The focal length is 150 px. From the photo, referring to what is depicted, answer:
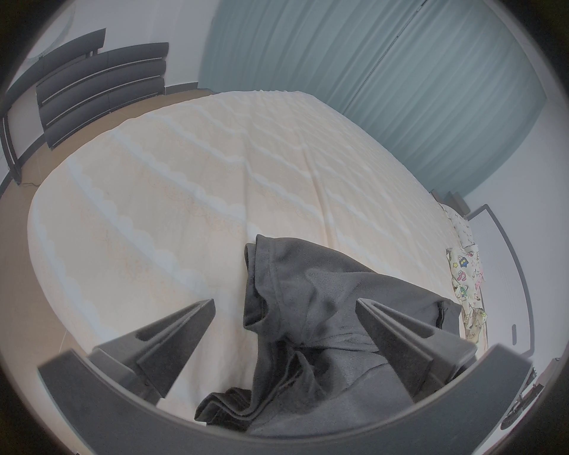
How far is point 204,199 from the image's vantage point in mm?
151

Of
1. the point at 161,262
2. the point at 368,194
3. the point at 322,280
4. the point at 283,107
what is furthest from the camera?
the point at 283,107

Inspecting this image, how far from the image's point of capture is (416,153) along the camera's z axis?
1.110 metres

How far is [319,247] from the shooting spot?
0.159 metres

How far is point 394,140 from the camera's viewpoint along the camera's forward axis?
3.712 ft

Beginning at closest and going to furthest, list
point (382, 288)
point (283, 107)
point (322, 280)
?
point (322, 280) < point (382, 288) < point (283, 107)

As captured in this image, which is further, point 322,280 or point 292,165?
point 292,165

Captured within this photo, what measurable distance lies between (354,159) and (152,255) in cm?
49.2

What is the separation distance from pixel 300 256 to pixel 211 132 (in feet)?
0.796

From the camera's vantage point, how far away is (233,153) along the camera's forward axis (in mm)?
208

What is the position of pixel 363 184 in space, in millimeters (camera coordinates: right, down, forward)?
(189, -102, 336)

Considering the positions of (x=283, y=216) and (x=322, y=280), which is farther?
(x=283, y=216)

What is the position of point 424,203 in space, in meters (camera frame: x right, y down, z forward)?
(0.782, -0.134, 0.663)

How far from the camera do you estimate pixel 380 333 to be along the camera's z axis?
2.40 inches

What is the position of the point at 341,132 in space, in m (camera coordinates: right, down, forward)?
(0.233, -0.383, 0.543)

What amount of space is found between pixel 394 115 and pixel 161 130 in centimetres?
164.2

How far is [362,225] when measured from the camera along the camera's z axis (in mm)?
248

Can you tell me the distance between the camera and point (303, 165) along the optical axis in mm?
272

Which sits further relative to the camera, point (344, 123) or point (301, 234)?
point (344, 123)

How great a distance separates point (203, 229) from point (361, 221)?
243 millimetres

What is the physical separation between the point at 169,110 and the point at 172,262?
28.2 cm

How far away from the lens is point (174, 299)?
0.094m

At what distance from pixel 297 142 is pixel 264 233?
25.3cm
